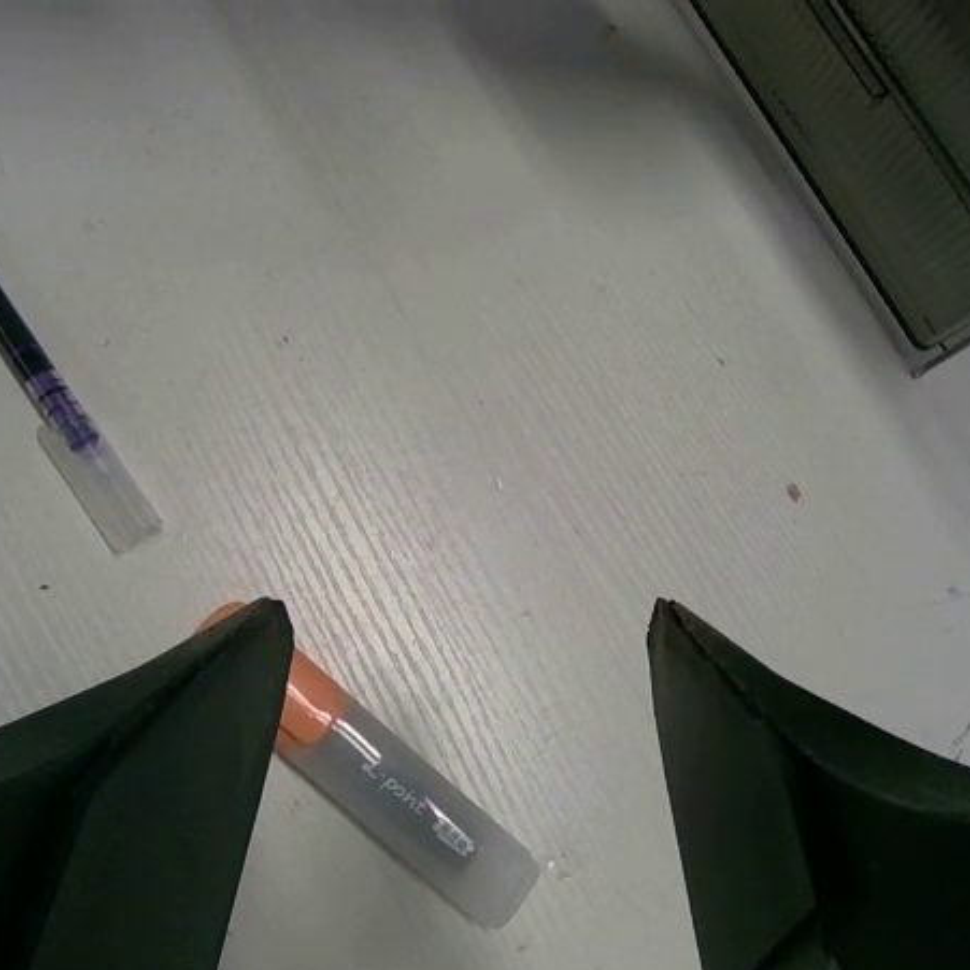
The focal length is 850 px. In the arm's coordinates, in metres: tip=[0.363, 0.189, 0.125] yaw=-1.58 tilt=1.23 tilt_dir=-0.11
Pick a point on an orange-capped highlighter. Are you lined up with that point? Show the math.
Orange-capped highlighter: pixel (386, 801)
Spot straight below the gripper: (380, 699)
Error right in the picture ≈ 0.002 m
Error up in the picture ≈ -0.029 m
Picture right, in the arm's axes = (cos(yaw), sin(yaw)) = (cos(-1.58), sin(-1.58)) = (-0.009, -1.000)
Picture up, in the arm's axes = (-sin(yaw), cos(yaw)) = (1.000, -0.009)
Move = error right × picture right + error up × picture up = 0.002 × (-0.009, -1.000) + (-0.029) × (1.000, -0.009) = (-0.029, -0.002) m
Target = tip + move = (0.363, 0.189) + (-0.029, -0.002) = (0.334, 0.187) m
Distance to move = √((-0.029)² + (-0.002)²) = 0.029 m
Lined up (within 0.02 m)? 0.029 ≥ 0.02, so no
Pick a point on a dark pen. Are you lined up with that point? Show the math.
Dark pen: pixel (9, 323)
Spot straight below the gripper: (380, 699)
Error right in the picture ≈ -0.116 m
Error up in the picture ≈ 0.102 m
Picture right, in the arm's axes = (cos(yaw), sin(yaw)) = (cos(-1.58), sin(-1.58)) = (-0.009, -1.000)
Picture up, in the arm's axes = (-sin(yaw), cos(yaw)) = (1.000, -0.009)
Move = error right × picture right + error up × picture up = -0.116 × (-0.009, -1.000) + 0.102 × (1.000, -0.009) = (0.103, 0.115) m
Target = tip + move = (0.363, 0.189) + (0.103, 0.115) = (0.466, 0.304) m
Distance to move = √(0.103² + 0.115²) = 0.154 m
Lined up (within 0.02 m)? 0.154 ≥ 0.02, so no
